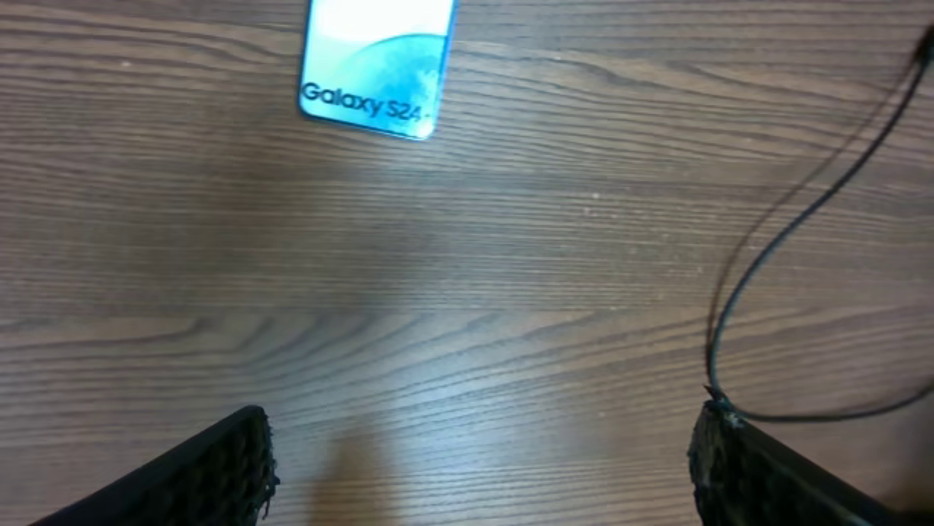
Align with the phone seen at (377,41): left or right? left
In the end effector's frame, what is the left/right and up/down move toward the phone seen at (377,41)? 4.8 cm left, 6.8 cm up
